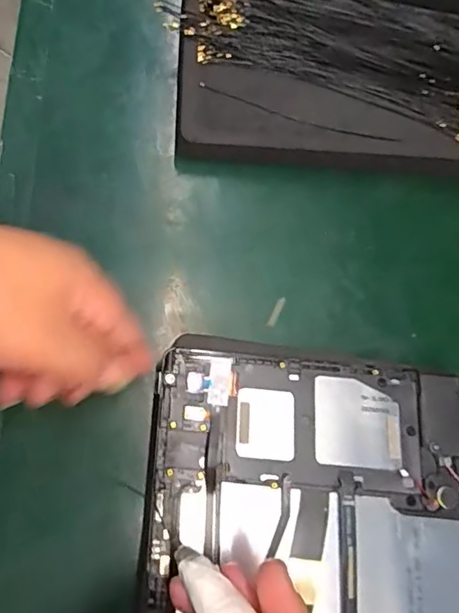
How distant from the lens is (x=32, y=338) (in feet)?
0.652

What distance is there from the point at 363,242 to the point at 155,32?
0.193 meters

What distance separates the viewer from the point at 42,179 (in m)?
0.298

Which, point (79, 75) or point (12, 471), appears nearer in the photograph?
point (12, 471)

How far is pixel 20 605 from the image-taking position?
0.819ft

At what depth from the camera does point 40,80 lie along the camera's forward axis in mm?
313

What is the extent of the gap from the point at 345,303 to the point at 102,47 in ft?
0.752

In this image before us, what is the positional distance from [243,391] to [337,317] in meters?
0.082

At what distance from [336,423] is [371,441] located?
18mm

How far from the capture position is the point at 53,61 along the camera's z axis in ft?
1.040

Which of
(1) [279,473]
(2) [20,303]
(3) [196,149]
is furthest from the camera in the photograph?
(3) [196,149]

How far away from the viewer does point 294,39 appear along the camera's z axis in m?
0.329

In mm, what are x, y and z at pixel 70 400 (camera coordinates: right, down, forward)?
(-76, 43, 236)

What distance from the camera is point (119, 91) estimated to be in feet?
1.044

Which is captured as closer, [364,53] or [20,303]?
[20,303]

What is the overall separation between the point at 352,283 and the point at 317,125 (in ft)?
0.332

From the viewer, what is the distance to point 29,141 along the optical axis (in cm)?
30.0

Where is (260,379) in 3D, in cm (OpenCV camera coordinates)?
(1.3, 3.5, 26.7)

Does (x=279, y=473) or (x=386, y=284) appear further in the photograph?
(x=386, y=284)

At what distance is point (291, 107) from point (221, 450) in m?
0.211

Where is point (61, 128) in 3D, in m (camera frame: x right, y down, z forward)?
(-0.108, -0.115, 0.308)

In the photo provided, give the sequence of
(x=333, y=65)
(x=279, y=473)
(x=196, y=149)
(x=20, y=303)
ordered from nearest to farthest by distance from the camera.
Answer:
(x=20, y=303) < (x=279, y=473) < (x=196, y=149) < (x=333, y=65)

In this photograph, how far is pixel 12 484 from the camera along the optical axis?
0.259m
